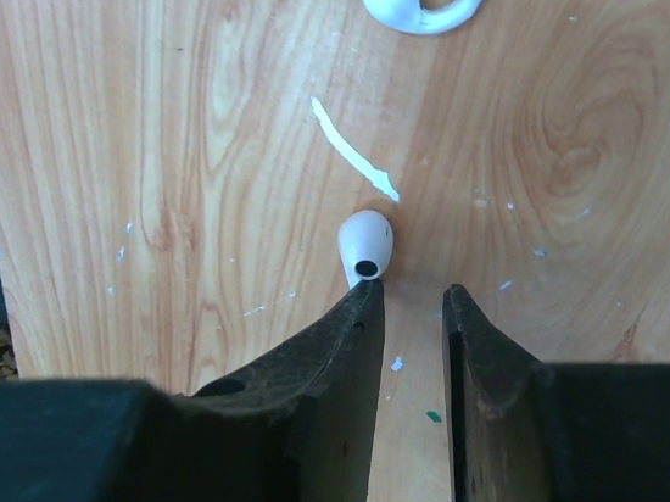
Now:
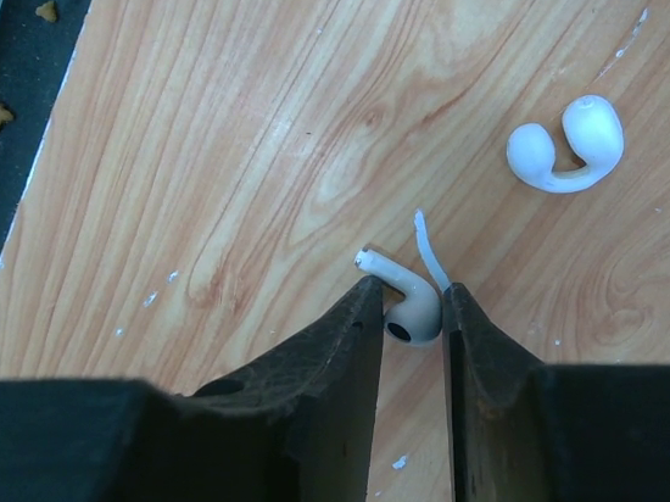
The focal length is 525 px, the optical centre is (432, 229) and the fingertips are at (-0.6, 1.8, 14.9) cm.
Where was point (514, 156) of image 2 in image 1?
[370, 5]
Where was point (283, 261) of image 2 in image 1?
[212, 188]
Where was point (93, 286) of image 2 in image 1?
[72, 252]
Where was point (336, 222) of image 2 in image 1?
[242, 134]
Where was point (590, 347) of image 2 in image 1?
[548, 203]
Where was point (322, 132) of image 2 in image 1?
[191, 43]
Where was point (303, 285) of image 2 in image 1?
[240, 208]
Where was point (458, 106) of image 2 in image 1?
out of view
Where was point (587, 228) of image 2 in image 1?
[497, 64]
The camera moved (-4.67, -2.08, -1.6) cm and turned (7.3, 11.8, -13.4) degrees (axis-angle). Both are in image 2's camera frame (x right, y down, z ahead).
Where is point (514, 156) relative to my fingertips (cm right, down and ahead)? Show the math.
Match in image 1: (370, 5)
Lens distortion: small
With the camera's turn undone = (370, 5) rotated by (-7.3, -11.8, 13.4) degrees = (309, 53)
Shift in x = 309 − 514 = -205 px
Pixels from centre = 309 − 432 = -123 px
Depth = (focal length × move right − pixels from centre × move ahead) / shift = (525 × (-4.67) − (-123) × (-1.6)) / (-205) = (-2451.75 − 196.8) / (-205) = -2648.55 / (-205) = 12.9 cm
Right of the camera = (x − centre x) × depth / focal length = (514 − 432) × 12.9 / 525 = 2.0 cm
Down from the camera = (y − centre y) × depth / focal length = (156 − 229) × 12.9 / 525 = -1.8 cm
From the fingertips = (right, down, depth) − fingertips = (2.0, -1.8, 12.9) − (-0.6, 1.8, 14.9) = (2.6, -3.6, -2.0) cm
Would the fingertips close on that exact spot? no
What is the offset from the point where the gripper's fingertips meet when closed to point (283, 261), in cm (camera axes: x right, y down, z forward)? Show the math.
Match in image 1: (212, 188)
Lens distortion: small
With the camera's turn undone = (212, 188) rotated by (-7.3, -11.8, 13.4) degrees = (84, 185)
Shift in x = 84 − 283 = -199 px
Pixels from centre = 84 − 432 = -348 px
Depth = (focal length × move right − pixels from centre × move ahead) / shift = (525 × (-4.67) − (-348) × (-1.6)) / (-199) = (-2451.75 − 556.8) / (-199) = -3008.55 / (-199) = 15.1 cm
Right of the camera = (x − centre x) × depth / focal length = (283 − 432) × 15.1 / 525 = -4.3 cm
Down from the camera = (y − centre y) × depth / focal length = (261 − 229) × 15.1 / 525 = 0.9 cm
From the fingertips = (right, down, depth) − fingertips = (-4.3, 0.9, 15.1) − (-0.6, 1.8, 14.9) = (-3.7, -0.9, 0.2) cm
Would the fingertips close on that exact spot? maybe
